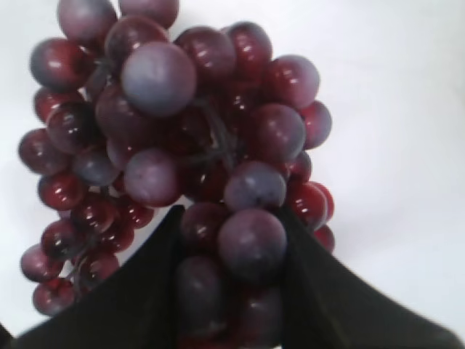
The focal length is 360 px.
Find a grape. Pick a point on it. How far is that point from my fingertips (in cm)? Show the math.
Where the fingertips would meet: pixel (230, 236), depth ≈ 12.1 cm
Grape: pixel (158, 78), depth ≈ 8.9 cm
Forward = object depth - fingertip depth = 8.9 - 12.1 = -3.2 cm
Right of the fingertips ≈ -1.8 cm
Down from the fingertips ≈ -4.6 cm
Total distance = sqrt(forward^2 + right^2 + down^2) = sqrt((-3.2)^2 + (-1.8)^2 + (-4.6)^2) = 5.9 cm
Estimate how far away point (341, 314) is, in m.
0.064
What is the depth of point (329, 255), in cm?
8.7
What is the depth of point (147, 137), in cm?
10.4
